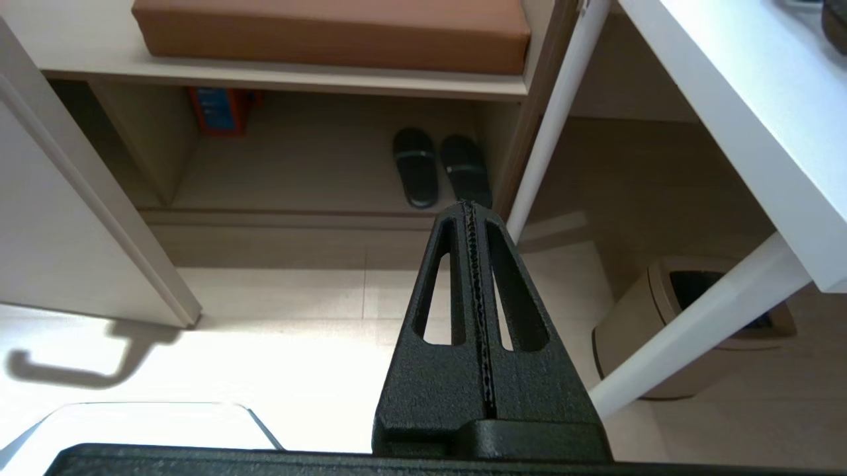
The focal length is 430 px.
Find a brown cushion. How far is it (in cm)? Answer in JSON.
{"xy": [445, 35], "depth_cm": 73.8}
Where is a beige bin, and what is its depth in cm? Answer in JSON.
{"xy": [680, 276], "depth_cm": 73.9}
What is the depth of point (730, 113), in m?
0.289
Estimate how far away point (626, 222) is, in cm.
116.2
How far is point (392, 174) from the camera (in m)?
1.109
